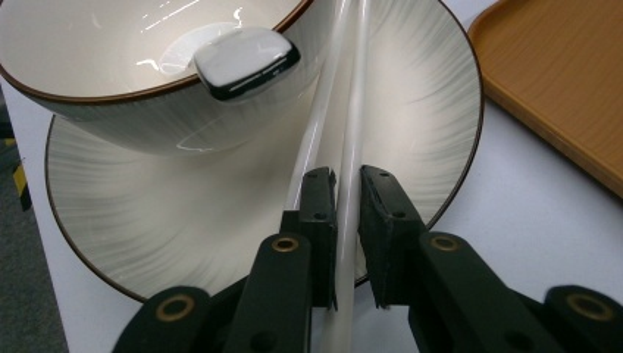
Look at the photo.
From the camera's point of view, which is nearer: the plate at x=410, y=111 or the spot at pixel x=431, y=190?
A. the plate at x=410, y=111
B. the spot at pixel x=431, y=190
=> B
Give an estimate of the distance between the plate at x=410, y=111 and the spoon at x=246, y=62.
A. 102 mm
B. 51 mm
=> A
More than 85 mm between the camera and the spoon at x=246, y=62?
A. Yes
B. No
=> B
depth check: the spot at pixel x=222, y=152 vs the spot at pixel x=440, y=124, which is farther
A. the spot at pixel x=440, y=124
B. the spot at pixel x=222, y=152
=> B
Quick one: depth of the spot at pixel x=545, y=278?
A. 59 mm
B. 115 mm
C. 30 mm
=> B
